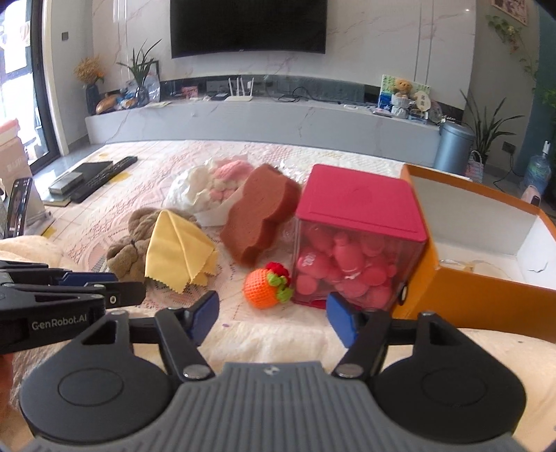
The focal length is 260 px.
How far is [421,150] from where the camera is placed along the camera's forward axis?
64.20 inches

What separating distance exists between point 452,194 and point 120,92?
2786 mm

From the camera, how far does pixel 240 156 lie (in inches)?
15.68

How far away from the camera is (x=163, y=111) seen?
1.822 meters

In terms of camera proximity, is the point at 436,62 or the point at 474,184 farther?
the point at 436,62

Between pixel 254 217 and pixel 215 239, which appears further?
pixel 215 239

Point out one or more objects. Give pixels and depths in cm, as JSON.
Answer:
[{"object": "brown plush towel", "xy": [132, 243], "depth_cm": 29.7}, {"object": "yellow cloth", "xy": [174, 254], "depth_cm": 27.6}, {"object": "brown sponge", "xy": [257, 216], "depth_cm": 30.9}, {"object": "open orange box", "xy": [487, 299], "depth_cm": 17.7}, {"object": "orange knitted fruit", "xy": [264, 289], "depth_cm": 26.6}]

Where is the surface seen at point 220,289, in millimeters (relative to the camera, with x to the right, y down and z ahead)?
(-68, 65, 308)

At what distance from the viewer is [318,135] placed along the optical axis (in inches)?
69.13

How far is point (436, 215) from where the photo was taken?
0.363m

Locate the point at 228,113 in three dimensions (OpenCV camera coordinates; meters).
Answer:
(-0.356, -0.912, 1.765)

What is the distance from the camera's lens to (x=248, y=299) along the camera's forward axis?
27.2 centimetres

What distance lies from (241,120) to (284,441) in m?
1.983

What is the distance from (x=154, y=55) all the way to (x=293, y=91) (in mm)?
1324

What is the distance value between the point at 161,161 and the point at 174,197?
312mm

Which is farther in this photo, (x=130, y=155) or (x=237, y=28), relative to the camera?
(x=237, y=28)

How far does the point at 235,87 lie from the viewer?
1825mm

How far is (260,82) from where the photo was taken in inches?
71.12
